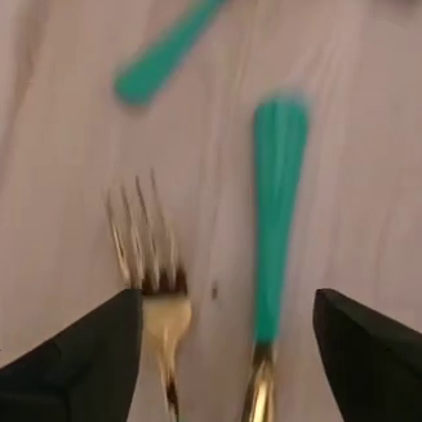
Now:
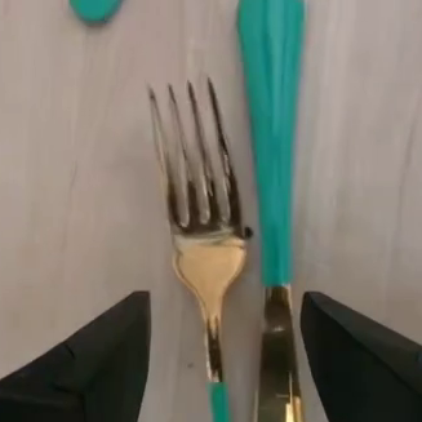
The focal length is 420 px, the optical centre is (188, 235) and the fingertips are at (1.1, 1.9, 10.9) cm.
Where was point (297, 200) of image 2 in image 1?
[292, 270]
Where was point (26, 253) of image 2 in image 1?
[49, 292]
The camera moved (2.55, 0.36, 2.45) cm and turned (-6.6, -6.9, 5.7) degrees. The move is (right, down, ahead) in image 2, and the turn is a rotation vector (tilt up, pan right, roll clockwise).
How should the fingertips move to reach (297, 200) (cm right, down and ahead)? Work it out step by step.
In image 1: (292, 270)
Lens distortion: small
Without the rotation = (292, 270) rotated by (6.6, 6.9, -5.7) degrees = (348, 208)
Parallax in x = 348 - 297 = 51 px
Pixels from centre = 348 - 188 = 160 px
Depth = (focal length · move right - pixels from centre · move ahead) / parallax = (420 · 2.55 - 160 · 2.45) / 51 = (1071 - 392) / 51 = 679 / 51 = 13.3 cm
Right of the camera = (x - centre x) · depth / focal length = (297 - 188) · 13.3 / 420 = 3.5 cm
Down from the camera = (y - centre y) · depth / focal length = (200 - 235) · 13.3 / 420 = -1.1 cm
Offset = (right, down, depth) - fingertips = (3.5, -1.1, 13.3) - (1.1, 1.9, 10.9) = (2.4, -3.0, 2.4) cm
If I closed now, would that point be between the fingertips? no
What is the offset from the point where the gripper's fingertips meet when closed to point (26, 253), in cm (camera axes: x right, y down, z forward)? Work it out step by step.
In image 1: (49, 292)
Lens distortion: small
Without the rotation = (49, 292) rotated by (6.6, 6.9, -5.7) degrees = (108, 253)
Parallax in x = 108 - 26 = 82 px
Pixels from centre = 108 - 188 = -80 px
Depth = (focal length · move right - pixels from centre · move ahead) / parallax = (420 · 2.55 - (-80) · 2.45) / 82 = (1071 - (-196)) / 82 = 1267 / 82 = 15.5 cm
Right of the camera = (x - centre x) · depth / focal length = (26 - 188) · 15.5 / 420 = -6.0 cm
Down from the camera = (y - centre y) · depth / focal length = (253 - 235) · 15.5 / 420 = 0.7 cm
Offset = (right, down, depth) - fingertips = (-6.0, 0.7, 15.5) - (1.1, 1.9, 10.9) = (-7.1, -1.2, 4.6) cm
If I closed now, would that point be between the fingertips? no
